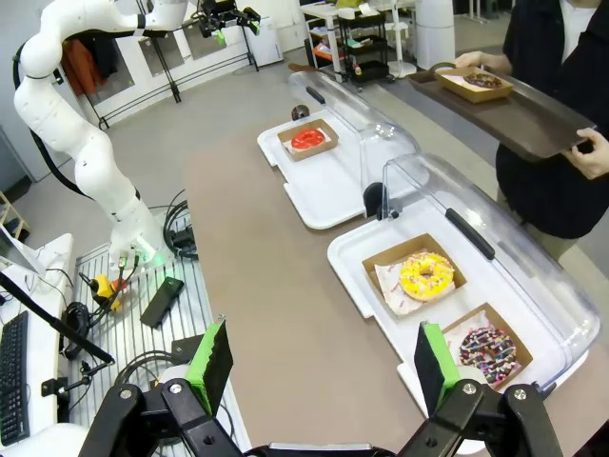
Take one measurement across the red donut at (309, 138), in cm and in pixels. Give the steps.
Physical size ≈ 9.2 cm
Opposite edges: (291, 144), (323, 134)
Size in pixels = √((323 - 291)² + (144 - 134)²) = 34 px
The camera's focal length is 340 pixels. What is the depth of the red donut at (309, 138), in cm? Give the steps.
Distance from the camera = focal length · physical size / size in pixels = 340 · 9.2 / 34 = 92.0 cm
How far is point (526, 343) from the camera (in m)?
0.466
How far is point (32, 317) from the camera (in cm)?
82.5
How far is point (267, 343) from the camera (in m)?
0.580
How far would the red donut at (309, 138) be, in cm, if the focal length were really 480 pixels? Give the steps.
Distance from the camera = focal length · physical size / size in pixels = 480 · 9.2 / 34 = 129.9 cm
